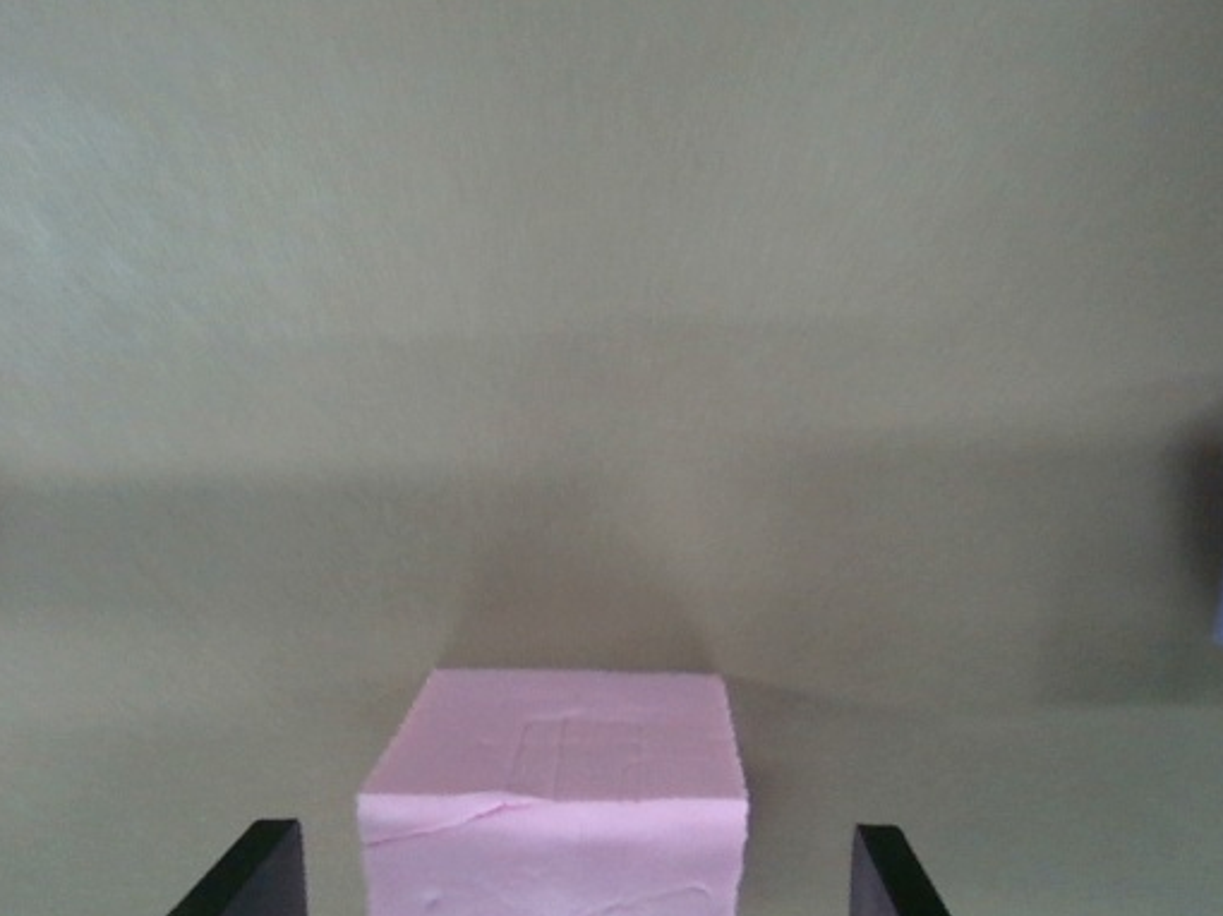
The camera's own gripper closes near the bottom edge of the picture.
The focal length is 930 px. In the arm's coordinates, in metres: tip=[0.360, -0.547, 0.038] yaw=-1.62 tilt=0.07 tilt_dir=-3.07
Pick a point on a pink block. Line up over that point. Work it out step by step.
Pink block: pixel (557, 890)
Going straight down, the gripper lands at: (577, 877)
Error right in the image ≈ -0.001 m
Error up in the image ≈ 0.009 m
Image right, in the arm's axes = (cos(yaw), sin(yaw)) = (cos(-1.62), sin(-1.62)) = (-0.049, -0.999)
Image up, in the arm's axes = (-sin(yaw), cos(yaw)) = (0.999, -0.049)
Move = error right · image right + error up · image up = -0.001 · (-0.049, -0.999) + 0.009 · (0.999, -0.049) = (0.009, 0.001) m
Target = tip + move = (0.360, -0.547) + (0.009, 0.001) = (0.369, -0.546) m
Length of the move = √(0.009² + 0.001²) = 0.009 m
Lined up before the move (within 0.02 m)? 0.009 < 0.02, so yes
